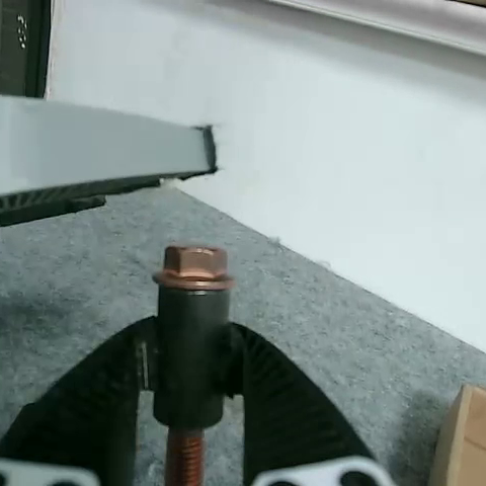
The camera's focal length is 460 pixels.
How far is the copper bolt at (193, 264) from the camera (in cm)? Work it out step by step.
Actual size ≈ 1.0 cm
Opposite edges: (193, 289), (194, 247)
Size in pixels = √((194 − 193)² + (289 − 247)²) = 42 px
Distance = focal length × actual size / size in pixels = 460 × 1.0 / 42 = 11.0 cm
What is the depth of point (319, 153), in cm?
48.1
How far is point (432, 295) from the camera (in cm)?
44.9
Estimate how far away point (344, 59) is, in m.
0.45
